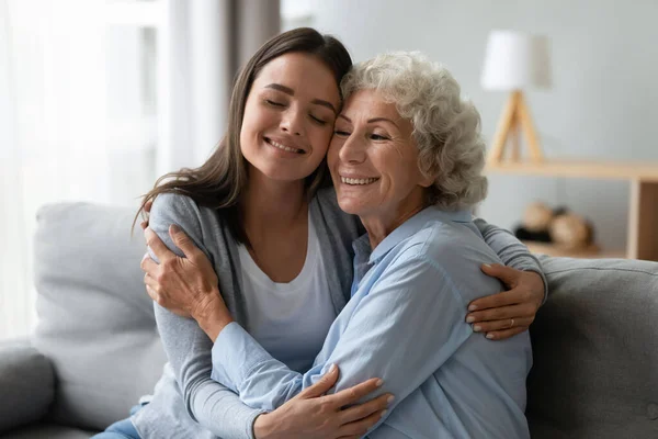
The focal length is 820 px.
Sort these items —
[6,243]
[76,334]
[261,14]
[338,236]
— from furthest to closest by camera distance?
[261,14] > [6,243] > [76,334] > [338,236]

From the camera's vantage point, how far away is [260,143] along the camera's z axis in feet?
5.58

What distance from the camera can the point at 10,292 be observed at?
9.75ft

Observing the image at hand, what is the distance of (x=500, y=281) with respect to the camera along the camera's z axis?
1.53m

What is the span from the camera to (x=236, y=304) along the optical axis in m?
1.68

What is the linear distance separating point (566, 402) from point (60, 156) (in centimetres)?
228

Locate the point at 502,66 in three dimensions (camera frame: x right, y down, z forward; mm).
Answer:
(797, -702, 3744)

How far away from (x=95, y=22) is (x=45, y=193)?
71cm

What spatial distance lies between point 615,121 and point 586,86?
23 cm

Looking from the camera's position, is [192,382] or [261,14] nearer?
[192,382]

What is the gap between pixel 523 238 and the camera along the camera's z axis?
393 centimetres

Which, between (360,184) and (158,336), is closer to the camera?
(360,184)

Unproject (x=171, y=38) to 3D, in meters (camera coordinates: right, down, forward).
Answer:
(-0.67, -0.77, 3.49)

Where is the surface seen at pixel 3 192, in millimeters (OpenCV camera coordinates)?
(-1173, -97, 2945)

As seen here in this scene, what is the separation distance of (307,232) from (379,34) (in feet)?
9.84

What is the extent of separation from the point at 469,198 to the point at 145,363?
3.22 feet

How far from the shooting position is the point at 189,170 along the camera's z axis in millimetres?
1783

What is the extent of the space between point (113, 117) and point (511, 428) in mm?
2451

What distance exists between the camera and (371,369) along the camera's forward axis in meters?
1.39

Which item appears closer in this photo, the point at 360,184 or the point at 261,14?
the point at 360,184

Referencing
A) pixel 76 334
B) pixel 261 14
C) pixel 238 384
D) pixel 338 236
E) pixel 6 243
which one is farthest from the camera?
pixel 261 14

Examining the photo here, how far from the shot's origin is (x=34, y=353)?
2.17m

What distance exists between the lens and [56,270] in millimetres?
2176
